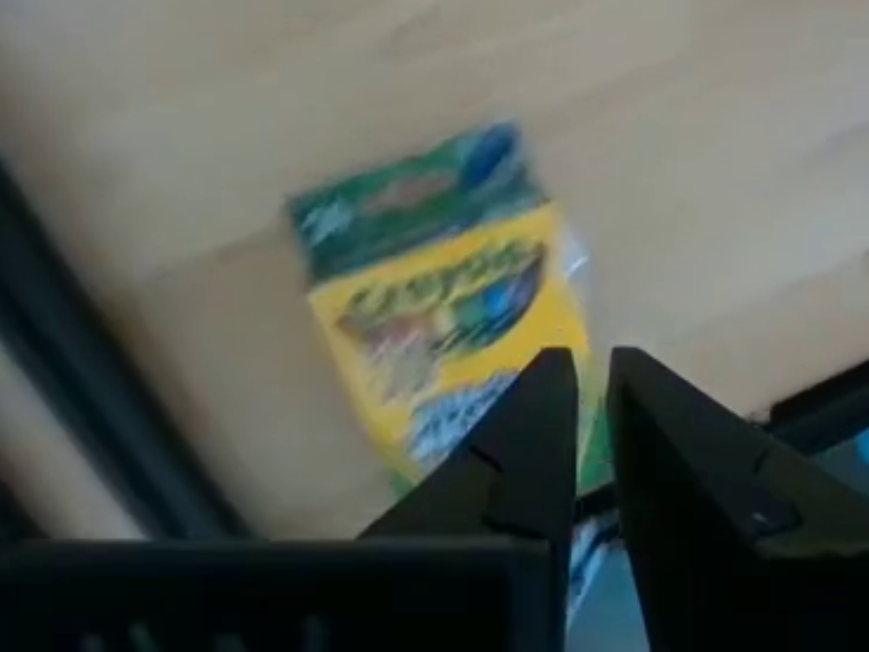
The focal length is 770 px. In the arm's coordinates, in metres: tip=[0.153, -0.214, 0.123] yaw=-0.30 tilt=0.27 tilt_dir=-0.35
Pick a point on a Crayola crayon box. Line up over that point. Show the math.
Crayola crayon box: pixel (445, 261)
Going straight down, the gripper lands at: (426, 167)
Gap right in the picture: about 0.000 m
Gap up in the picture: about -0.020 m
Picture right, in the arm's axes = (cos(yaw), sin(yaw)) = (cos(-0.30), sin(-0.30)) = (0.955, -0.296)
Picture up, in the arm's axes = (-sin(yaw), cos(yaw)) = (0.296, 0.955)
Move = gap right * picture right + gap up * picture up = 0.000 * (0.955, -0.296) + (-0.020) * (0.296, 0.955) = (-0.006, -0.019) m
Goal = tip + move = (0.153, -0.214) + (-0.006, -0.019) = (0.147, -0.233) m
Distance to move = sqrt((-0.006)^2 + (-0.019)^2) = 0.01992 m
Already lined up (within 0.02 m)? 0.01992 < 0.02, so yes
